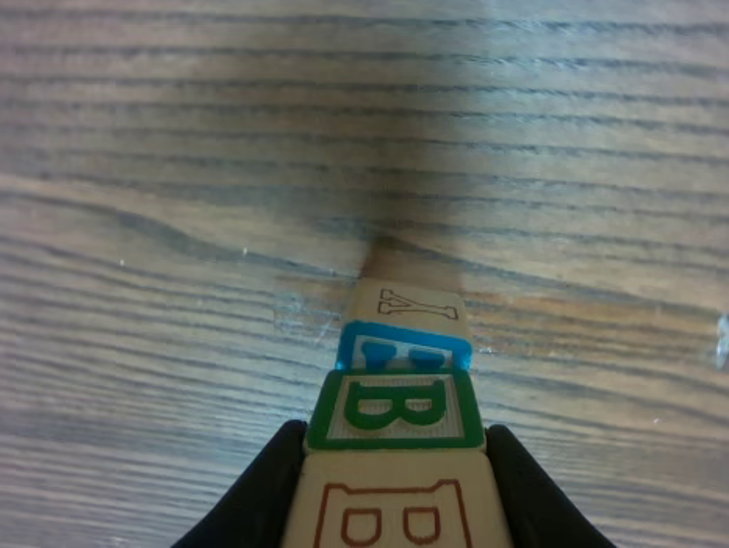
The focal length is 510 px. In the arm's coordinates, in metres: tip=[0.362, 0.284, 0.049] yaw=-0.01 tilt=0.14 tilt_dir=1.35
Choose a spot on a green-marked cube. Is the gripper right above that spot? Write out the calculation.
Green-marked cube: pixel (382, 409)
Spot straight below the gripper: (406, 333)
Offset right in the picture ≈ -0.005 m
Offset up in the picture ≈ 0.010 m (measured in the arm's xy plane; from this camera angle, the point appears below the landing spot)
Picture right, in the arm's axes = (cos(yaw), sin(yaw)) = (cos(-0.01), sin(-0.01)) = (1.000, -0.010)
Picture up, in the arm's axes = (-sin(yaw), cos(yaw)) = (0.010, 1.000)
Move = offset right · picture right + offset up · picture up = -0.005 · (1.000, -0.010) + 0.010 · (0.010, 1.000) = (-0.005, 0.010) m
New position = tip + move = (0.362, 0.284) + (-0.005, 0.010) = (0.357, 0.294) m
Distance to move = √((-0.005)² + 0.010²) = 0.011 m
Lined up (within 0.02 m)? 0.011 < 0.02, so yes
